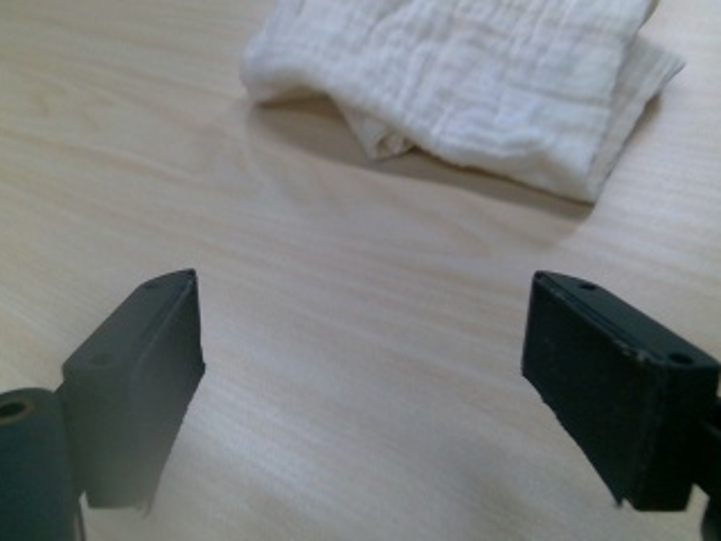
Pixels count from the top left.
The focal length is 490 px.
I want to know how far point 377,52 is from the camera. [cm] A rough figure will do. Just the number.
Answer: 22
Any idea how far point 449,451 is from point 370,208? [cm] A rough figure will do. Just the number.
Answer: 10
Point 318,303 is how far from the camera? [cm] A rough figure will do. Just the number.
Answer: 17
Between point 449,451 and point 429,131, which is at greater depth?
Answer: point 429,131
